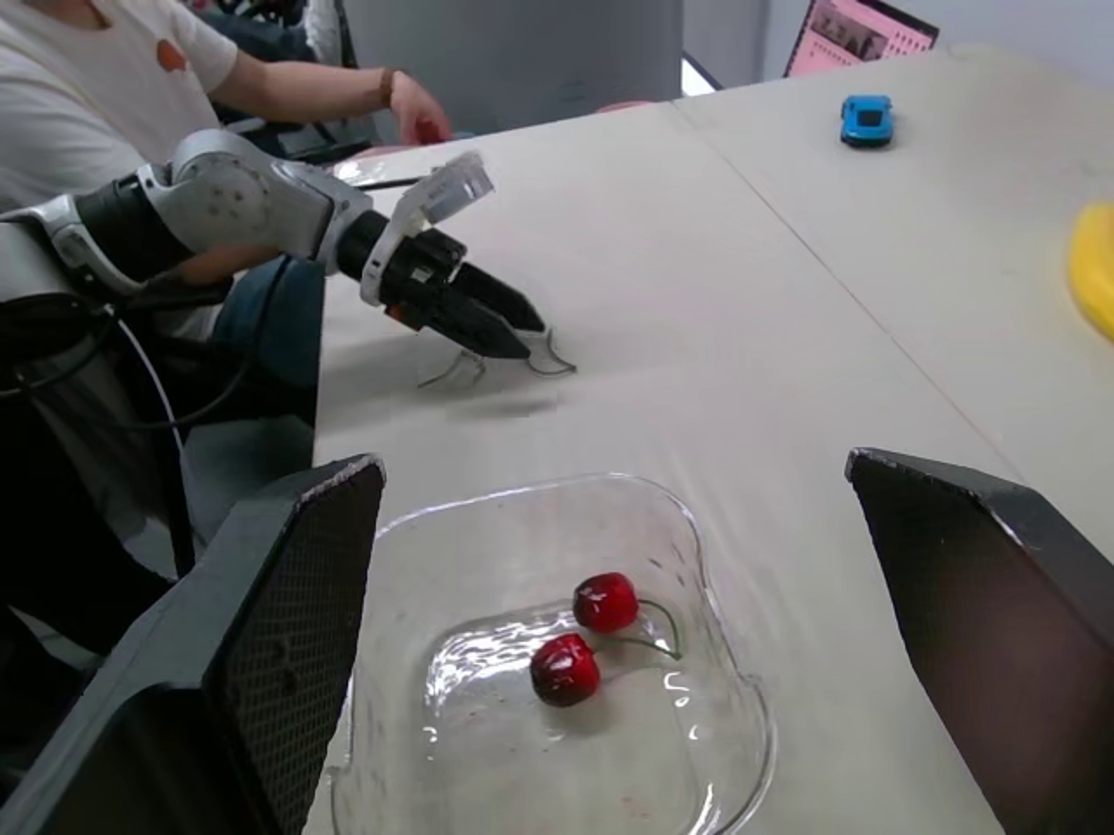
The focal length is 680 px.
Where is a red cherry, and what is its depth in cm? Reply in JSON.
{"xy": [563, 668], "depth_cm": 29.3}
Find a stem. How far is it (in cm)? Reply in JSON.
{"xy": [651, 604], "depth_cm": 33.2}
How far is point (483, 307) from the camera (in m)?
0.435
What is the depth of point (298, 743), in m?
0.069
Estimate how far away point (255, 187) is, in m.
0.407
